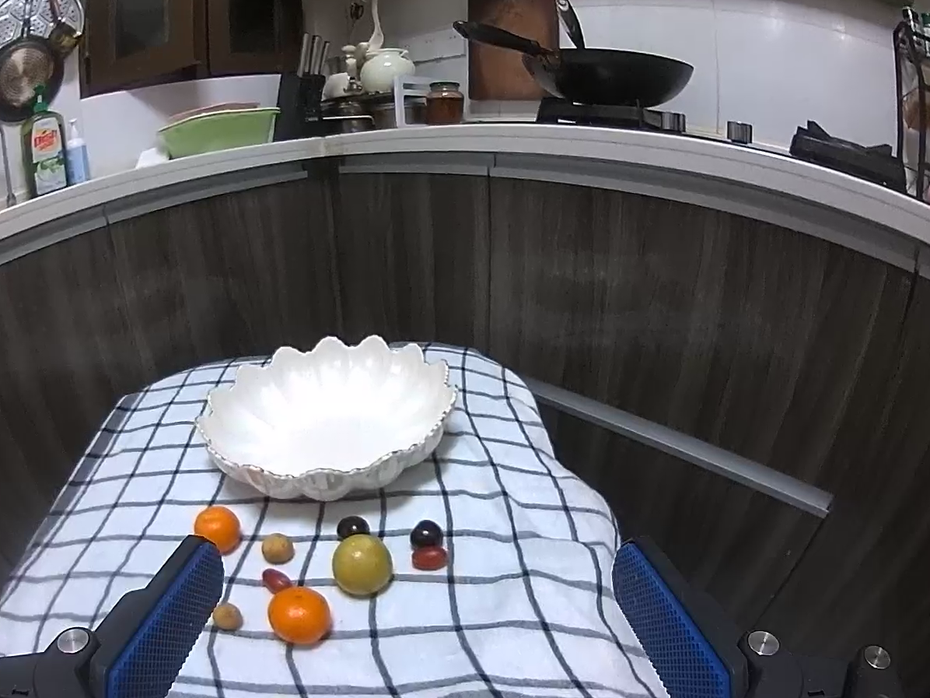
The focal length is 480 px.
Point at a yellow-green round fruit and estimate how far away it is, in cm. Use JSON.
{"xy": [361, 560], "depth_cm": 34.4}
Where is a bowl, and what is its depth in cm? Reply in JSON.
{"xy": [218, 128], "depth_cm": 90.7}
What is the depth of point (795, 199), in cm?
36.3
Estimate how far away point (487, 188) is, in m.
0.65
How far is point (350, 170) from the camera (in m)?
0.82
